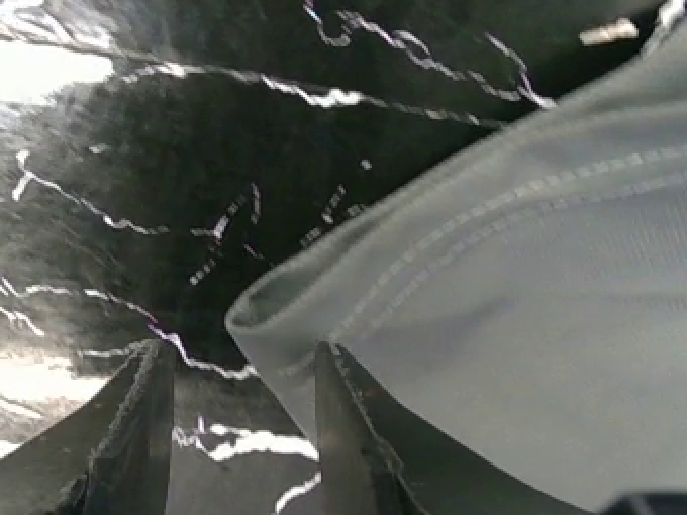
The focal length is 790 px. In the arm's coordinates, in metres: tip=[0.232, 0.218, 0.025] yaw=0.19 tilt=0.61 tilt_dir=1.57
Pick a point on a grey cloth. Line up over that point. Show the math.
Grey cloth: pixel (631, 295)
Spot straight below the gripper: (233, 334)
Error right in the image ≈ 0.084 m
Error up in the image ≈ 0.005 m
Image right, in the arm's axes = (cos(yaw), sin(yaw)) = (cos(0.19), sin(0.19)) = (0.982, 0.189)
Image up, in the arm's axes = (-sin(yaw), cos(yaw)) = (-0.189, 0.982)
Move = error right * image right + error up * image up = 0.084 * (0.982, 0.189) + 0.005 * (-0.189, 0.982) = (0.082, 0.021) m
New position = tip + move = (0.232, 0.218) + (0.082, 0.021) = (0.314, 0.239) m
Distance to move = sqrt(0.082^2 + 0.021^2) = 0.085 m
Lined up before the move (within 0.02 m)? 0.085 >= 0.02, so no
